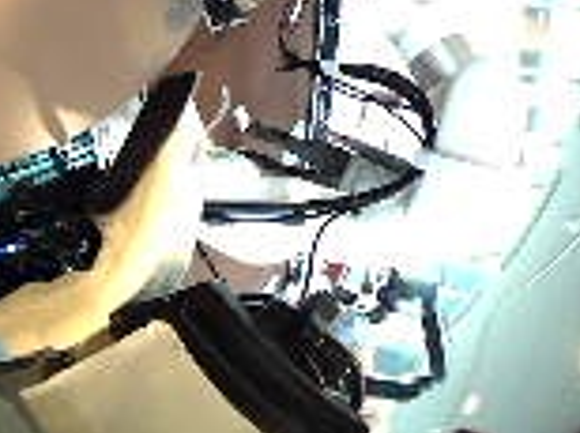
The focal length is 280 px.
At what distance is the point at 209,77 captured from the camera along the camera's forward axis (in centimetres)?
164.1

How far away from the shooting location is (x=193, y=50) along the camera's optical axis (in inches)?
55.41

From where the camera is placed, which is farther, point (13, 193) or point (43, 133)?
point (13, 193)

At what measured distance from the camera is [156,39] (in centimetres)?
38.6

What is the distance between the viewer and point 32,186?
403 millimetres

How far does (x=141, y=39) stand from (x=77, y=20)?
0.12 m

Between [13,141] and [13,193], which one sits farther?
[13,193]

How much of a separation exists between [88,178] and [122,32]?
1.023ft

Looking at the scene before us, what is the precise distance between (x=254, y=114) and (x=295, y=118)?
977 mm

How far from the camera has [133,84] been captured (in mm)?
403

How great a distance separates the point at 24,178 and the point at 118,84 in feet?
0.81

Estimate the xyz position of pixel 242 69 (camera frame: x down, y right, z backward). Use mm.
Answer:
(-1057, -338, -1920)

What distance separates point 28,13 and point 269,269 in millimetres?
4615

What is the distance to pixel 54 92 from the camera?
0.29m

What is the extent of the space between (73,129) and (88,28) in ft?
0.53

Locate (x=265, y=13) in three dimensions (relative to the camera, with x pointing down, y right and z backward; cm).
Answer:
(-154.5, -15.1, -184.3)

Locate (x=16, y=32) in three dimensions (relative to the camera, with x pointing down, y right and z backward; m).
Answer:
(-0.174, -0.338, -0.199)

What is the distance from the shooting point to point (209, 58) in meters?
1.55

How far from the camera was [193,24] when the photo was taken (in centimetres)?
43.7

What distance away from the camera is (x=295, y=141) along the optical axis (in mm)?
1982
